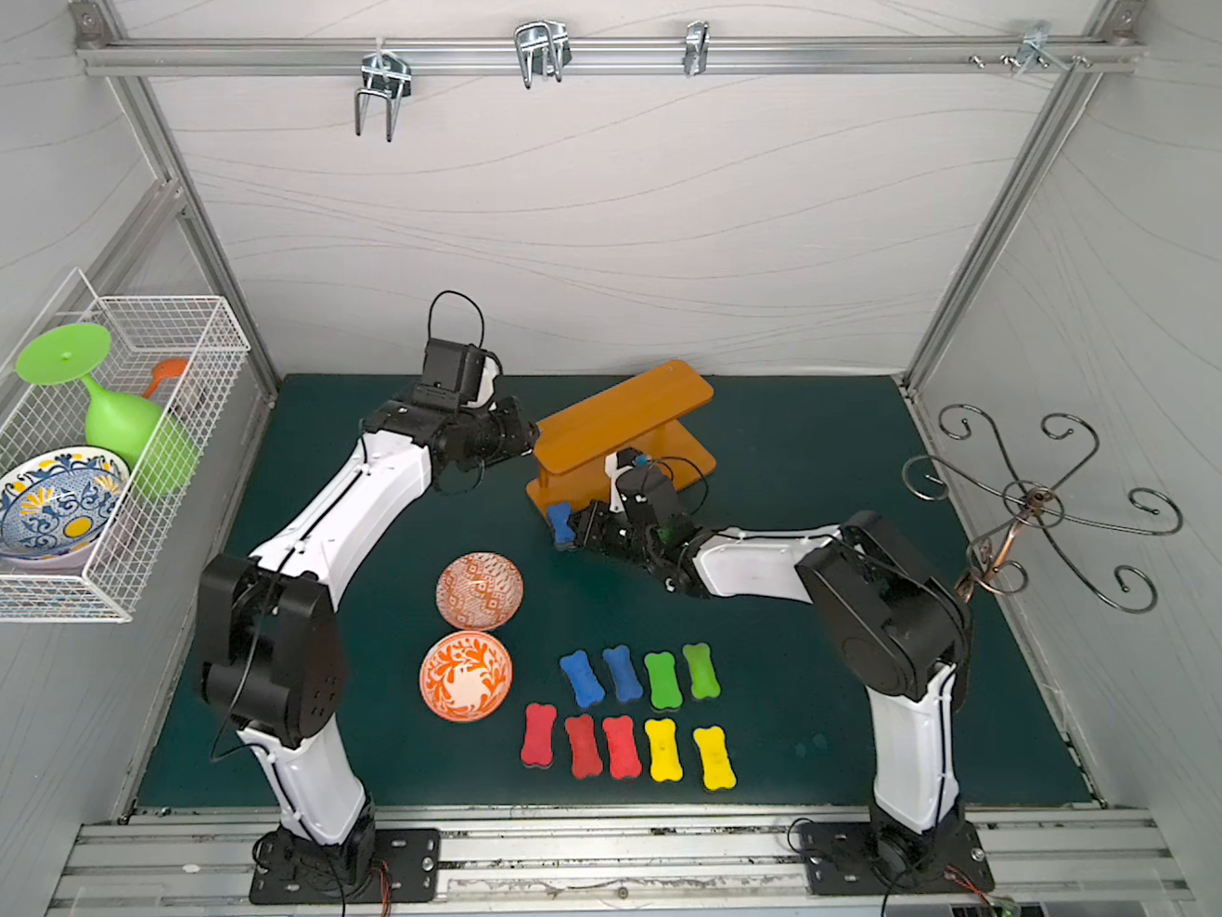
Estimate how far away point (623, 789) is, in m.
0.806
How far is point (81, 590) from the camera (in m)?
0.561
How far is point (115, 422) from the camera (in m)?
0.639
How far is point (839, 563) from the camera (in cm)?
55.5
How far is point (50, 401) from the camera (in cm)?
69.8
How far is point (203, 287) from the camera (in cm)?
106.0
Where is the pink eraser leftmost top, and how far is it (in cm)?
(538, 748), 82.2 cm
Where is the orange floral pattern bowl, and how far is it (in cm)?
(466, 677), 88.6 cm
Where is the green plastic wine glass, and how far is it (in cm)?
(135, 436), 64.2 cm
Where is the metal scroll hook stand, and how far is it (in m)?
(996, 561), 0.723 m
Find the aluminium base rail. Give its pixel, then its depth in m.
(168, 867), 0.770 m
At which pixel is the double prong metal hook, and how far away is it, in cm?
(391, 75), 79.8 cm
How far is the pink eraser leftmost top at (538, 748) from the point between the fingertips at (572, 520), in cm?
30.8
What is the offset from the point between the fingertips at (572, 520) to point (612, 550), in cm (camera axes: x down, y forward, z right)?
2.7, -10.7, 5.2
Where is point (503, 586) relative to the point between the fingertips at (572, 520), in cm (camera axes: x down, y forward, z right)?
9.0, -2.8, -9.7
